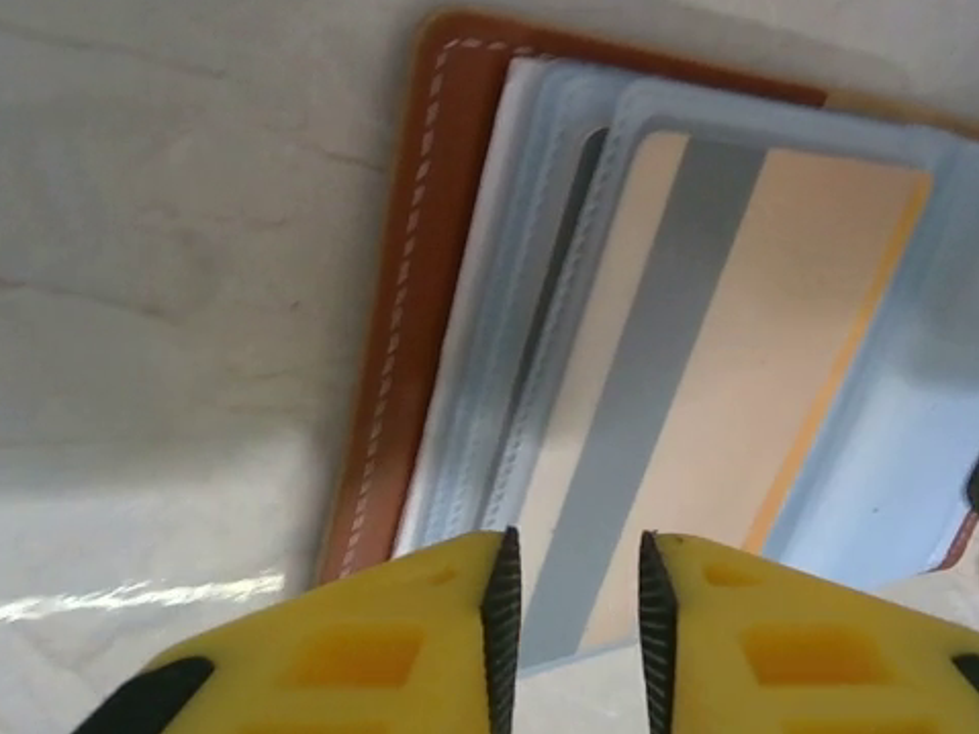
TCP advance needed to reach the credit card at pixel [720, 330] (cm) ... 3
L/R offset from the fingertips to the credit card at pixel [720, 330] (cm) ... right: 2
